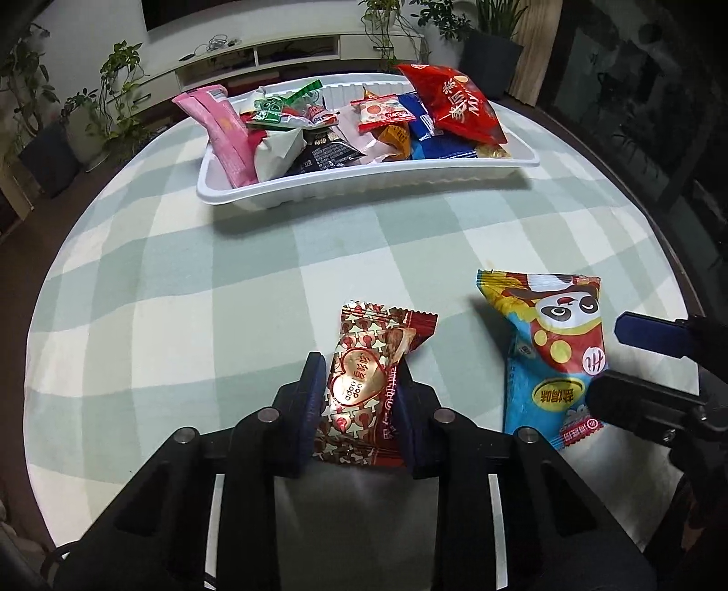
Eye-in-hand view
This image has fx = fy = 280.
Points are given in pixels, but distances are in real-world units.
How much is the distance from point x=303, y=257 to point x=454, y=376?
Around 10.6 cm.
Let me know whether point x=383, y=293 is farther from the camera than 36 cm. Return a boolean.
False
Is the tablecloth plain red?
No, it's checked in pale green and white.
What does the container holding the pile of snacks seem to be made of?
It seems to be made of white plastic.
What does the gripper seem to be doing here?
It seems to be picking up a wrapped snack from the table, perhaps to sort it with the others.
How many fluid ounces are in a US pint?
There are 16 US fluid ounces in a US pint.
Of the two, point x=340, y=78 and the white tray @ x=364, y=186, which one is farther back?
Point x=340, y=78.
How far is the white tray @ x=364, y=186 from point x=148, y=206?
Around 18.2 cm.
